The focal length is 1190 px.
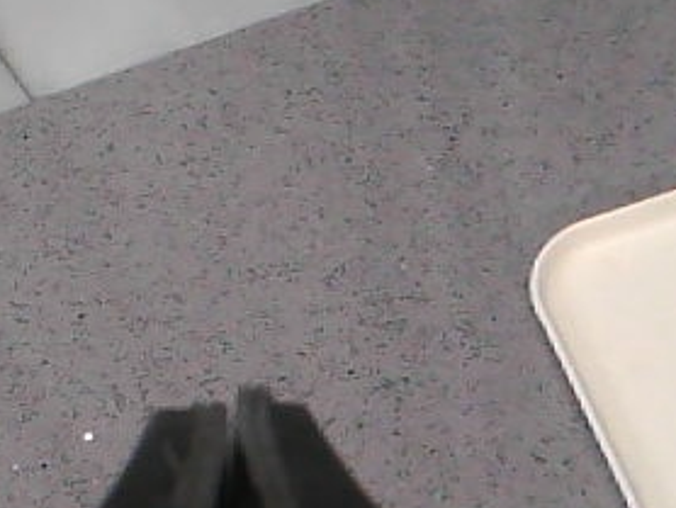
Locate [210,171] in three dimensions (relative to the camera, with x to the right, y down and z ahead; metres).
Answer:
(-0.065, -0.042, 0.605)

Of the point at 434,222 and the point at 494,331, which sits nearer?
the point at 494,331

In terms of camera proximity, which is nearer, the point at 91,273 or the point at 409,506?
the point at 409,506

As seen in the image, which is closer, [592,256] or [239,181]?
[592,256]

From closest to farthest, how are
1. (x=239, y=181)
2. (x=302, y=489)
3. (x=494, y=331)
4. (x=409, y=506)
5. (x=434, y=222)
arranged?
(x=302, y=489) < (x=409, y=506) < (x=494, y=331) < (x=434, y=222) < (x=239, y=181)

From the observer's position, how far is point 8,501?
516mm

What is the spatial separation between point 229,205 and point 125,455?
0.14 meters

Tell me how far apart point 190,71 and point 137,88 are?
3.1 centimetres

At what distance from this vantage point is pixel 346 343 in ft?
1.74

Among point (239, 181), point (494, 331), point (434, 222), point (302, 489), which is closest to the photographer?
point (302, 489)

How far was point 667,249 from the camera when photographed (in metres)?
0.52

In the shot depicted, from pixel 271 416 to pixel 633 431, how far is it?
387mm

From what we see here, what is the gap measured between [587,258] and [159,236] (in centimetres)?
20.4

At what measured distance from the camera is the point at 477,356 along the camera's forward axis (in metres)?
0.51

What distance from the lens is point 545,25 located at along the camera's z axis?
616mm

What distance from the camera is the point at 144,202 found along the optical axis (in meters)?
0.60

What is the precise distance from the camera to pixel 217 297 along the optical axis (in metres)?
0.56

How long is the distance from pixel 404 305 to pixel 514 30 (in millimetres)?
171

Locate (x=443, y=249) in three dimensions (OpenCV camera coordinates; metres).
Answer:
(0.048, -0.002, 0.549)

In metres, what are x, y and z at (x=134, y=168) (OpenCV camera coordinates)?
(-0.106, -0.045, 0.616)

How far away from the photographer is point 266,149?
1.988 ft

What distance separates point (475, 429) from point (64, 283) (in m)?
0.22

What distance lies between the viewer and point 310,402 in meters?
0.52
